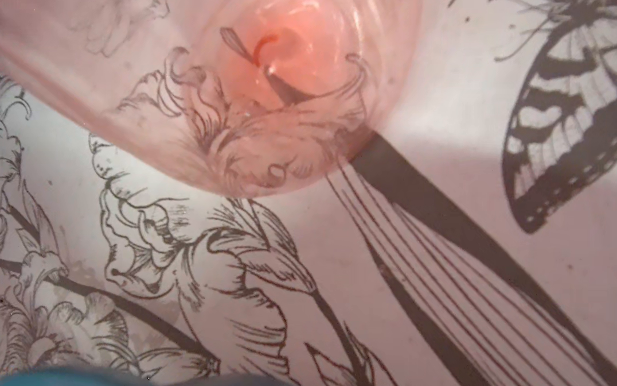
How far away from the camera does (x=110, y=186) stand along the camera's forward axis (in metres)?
0.142

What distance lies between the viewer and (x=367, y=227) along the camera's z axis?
0.353 feet

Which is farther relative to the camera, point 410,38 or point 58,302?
point 58,302

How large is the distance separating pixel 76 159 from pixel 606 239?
172mm

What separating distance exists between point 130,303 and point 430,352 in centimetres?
9.8

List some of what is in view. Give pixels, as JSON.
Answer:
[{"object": "pink spray bottle", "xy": [221, 47]}]

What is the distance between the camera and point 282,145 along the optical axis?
121 millimetres

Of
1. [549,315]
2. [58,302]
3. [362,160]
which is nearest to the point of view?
[549,315]

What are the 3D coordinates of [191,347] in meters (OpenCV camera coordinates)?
(-0.038, 0.046, 0.117)

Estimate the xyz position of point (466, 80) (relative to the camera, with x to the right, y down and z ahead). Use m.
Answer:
(0.041, -0.027, 0.108)

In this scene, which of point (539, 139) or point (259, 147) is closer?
point (539, 139)

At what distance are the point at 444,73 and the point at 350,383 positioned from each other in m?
0.081

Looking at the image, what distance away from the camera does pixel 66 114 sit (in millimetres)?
158

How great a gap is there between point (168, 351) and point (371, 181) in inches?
3.21

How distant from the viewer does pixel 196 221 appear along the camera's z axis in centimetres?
12.6

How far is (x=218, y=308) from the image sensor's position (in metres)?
0.117

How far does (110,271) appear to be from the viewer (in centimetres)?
13.4

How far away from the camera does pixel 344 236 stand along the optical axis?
0.358 ft
